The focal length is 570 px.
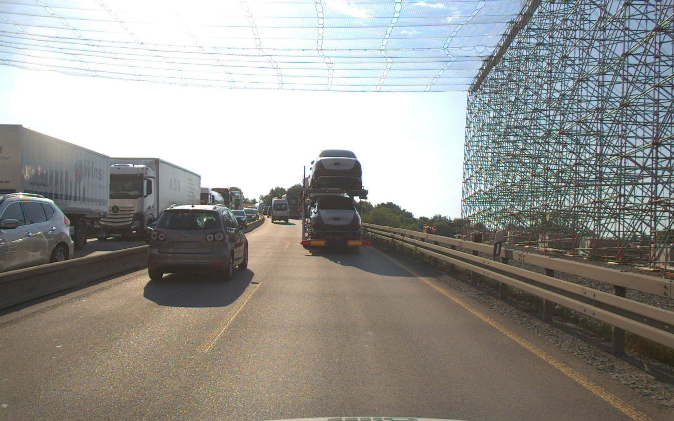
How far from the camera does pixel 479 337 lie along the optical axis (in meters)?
6.95

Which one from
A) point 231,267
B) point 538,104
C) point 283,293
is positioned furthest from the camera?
point 538,104

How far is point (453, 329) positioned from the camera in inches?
290

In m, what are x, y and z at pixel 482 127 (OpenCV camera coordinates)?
(13.38, -7.24, 54.02)

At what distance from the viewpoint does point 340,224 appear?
65.8 ft

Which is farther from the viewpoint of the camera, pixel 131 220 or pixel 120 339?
pixel 131 220

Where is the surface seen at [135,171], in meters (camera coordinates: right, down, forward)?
(-9.96, -1.62, 27.23)

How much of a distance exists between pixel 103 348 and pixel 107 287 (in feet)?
16.6

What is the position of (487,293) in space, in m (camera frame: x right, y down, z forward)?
(2.77, 1.58, 10.87)

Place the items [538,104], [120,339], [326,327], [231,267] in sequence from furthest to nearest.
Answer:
1. [538,104]
2. [231,267]
3. [326,327]
4. [120,339]

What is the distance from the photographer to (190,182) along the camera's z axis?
3907cm

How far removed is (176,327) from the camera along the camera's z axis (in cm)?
732

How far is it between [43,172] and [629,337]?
55.6ft

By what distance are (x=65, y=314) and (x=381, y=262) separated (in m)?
10.4

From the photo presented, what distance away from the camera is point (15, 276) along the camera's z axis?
863 centimetres

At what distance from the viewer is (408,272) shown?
14.3 meters

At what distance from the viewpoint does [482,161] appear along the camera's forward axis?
175 ft

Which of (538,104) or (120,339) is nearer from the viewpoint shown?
(120,339)

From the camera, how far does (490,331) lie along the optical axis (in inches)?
292

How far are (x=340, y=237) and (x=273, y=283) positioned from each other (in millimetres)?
10173

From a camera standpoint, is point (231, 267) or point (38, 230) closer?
point (38, 230)

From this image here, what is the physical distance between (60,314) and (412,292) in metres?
5.97

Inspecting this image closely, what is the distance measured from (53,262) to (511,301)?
8763mm
